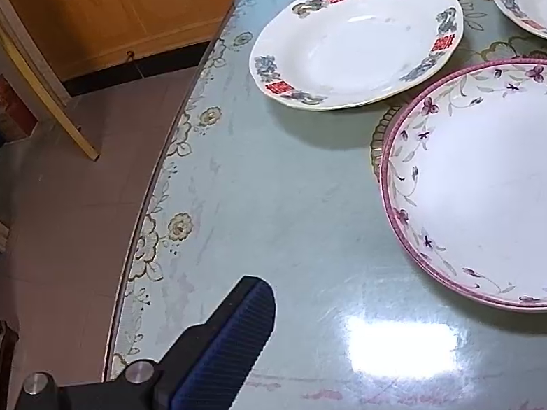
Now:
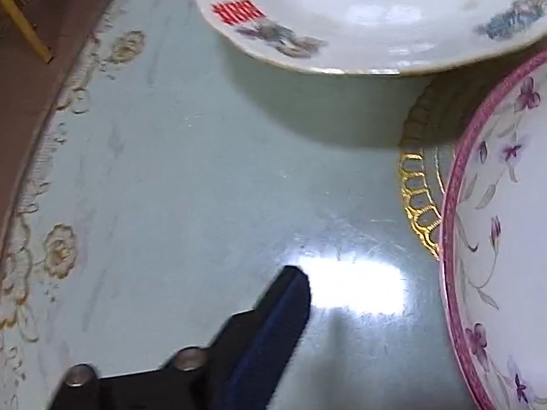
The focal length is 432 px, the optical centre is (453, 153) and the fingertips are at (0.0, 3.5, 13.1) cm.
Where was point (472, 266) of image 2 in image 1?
[401, 186]
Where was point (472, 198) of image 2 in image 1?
[400, 156]
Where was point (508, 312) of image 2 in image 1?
[422, 207]
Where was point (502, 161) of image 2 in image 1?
[417, 140]
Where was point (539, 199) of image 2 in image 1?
[440, 156]
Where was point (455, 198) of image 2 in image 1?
[388, 155]
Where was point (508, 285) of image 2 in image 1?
[423, 195]
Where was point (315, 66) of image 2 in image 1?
[321, 107]
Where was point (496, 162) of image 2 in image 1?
[413, 140]
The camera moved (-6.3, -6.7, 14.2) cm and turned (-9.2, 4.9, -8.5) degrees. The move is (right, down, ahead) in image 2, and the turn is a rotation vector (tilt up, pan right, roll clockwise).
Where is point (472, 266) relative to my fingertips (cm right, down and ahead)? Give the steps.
Match in image 1: (401, 186)
Lens distortion: small
With the camera's turn undone = (401, 186) rotated by (9.2, -4.9, 8.5) degrees = (364, 106)
Parallax in y = 106 - 266 = -160 px
Pixels from centre = 106 - 153 = -47 px
Depth = (focal length * move down - pixels from centre * move ahead) / parallax = (432 * (-6.7) - (-47) * 14.2) / (-160) = (-2894.4 - (-667.4)) / (-160) = -2227 / (-160) = 13.9 cm
Right of the camera = (x - centre x) * depth / focal length = (472 - 453) * 13.9 / 432 = 0.6 cm
Down from the camera = (y - centre y) * depth / focal length = (266 - 153) * 13.9 / 432 = 3.6 cm
From the fingertips = (right, down, depth) - fingertips = (0.6, 3.6, 13.9) - (0.0, 3.5, 13.1) = (0.6, 0.1, 0.8) cm
Between the fingers? maybe
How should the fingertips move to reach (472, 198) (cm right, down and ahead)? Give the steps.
Match in image 1: (400, 156)
Lens distortion: small
With the camera's turn undone = (400, 156) rotated by (9.2, -4.9, 8.5) degrees = (366, 75)
Parallax in y = 75 - 198 = -123 px
Pixels from centre = 75 - 153 = -78 px
Depth = (focal length * move down - pixels from centre * move ahead) / parallax = (432 * (-6.7) - (-78) * 14.2) / (-123) = (-2894.4 - (-1107.6)) / (-123) = -1786.8 / (-123) = 14.5 cm
Right of the camera = (x - centre x) * depth / focal length = (472 - 453) * 14.5 / 432 = 0.6 cm
Down from the camera = (y - centre y) * depth / focal length = (198 - 153) * 14.5 / 432 = 1.5 cm
From the fingertips = (right, down, depth) - fingertips = (0.6, 1.5, 14.5) - (0.0, 3.5, 13.1) = (0.6, -2.0, 1.4) cm
Between the fingers? no
